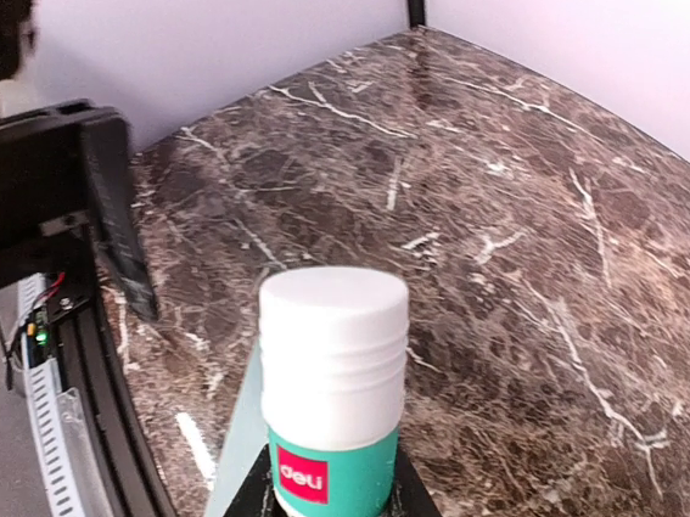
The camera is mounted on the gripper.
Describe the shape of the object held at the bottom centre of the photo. It is cylindrical.
How far back from the lens is the white-capped glue stick near (332, 376)? Reply in plain English. The camera is separated from the white-capped glue stick near (332, 376) by 57 mm.
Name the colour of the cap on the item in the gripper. The cap is white.
Need the farther of the spot at (534, 382) and the spot at (393, 374) from the camera. Reply in plain English. Between the spot at (534, 382) and the spot at (393, 374), the object deeper in the scene is the spot at (534, 382).
Is the gap between the camera and the spot at (62, 46) smaller than 200 mm? (yes/no) no
Report the depth value at the spot at (594, 96). Reply in plain English. The picture puts the spot at (594, 96) at a depth of 541 mm.
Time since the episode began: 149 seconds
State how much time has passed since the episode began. 149 seconds have passed since the episode began.
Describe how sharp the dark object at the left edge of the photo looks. Blurry and out of focus.
